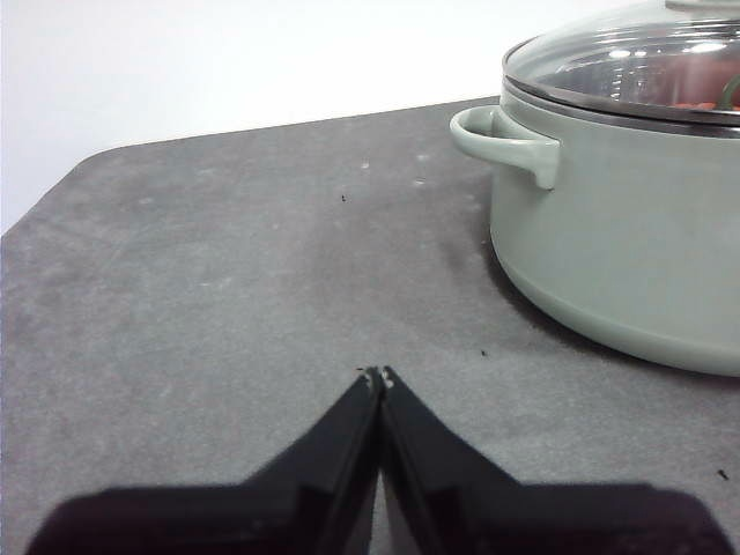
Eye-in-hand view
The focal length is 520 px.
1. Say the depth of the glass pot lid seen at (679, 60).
~36.7 centimeters
